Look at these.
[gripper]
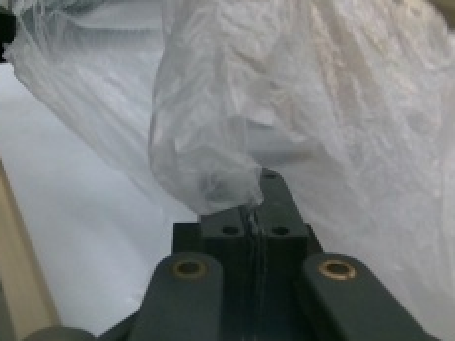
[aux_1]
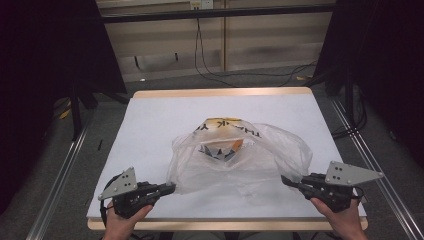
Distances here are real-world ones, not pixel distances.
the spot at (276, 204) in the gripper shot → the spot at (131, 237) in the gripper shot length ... 235 millimeters.
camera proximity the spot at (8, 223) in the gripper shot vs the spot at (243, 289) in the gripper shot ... The spot at (243, 289) in the gripper shot.
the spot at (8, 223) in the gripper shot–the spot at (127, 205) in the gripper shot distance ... 95 millimeters.
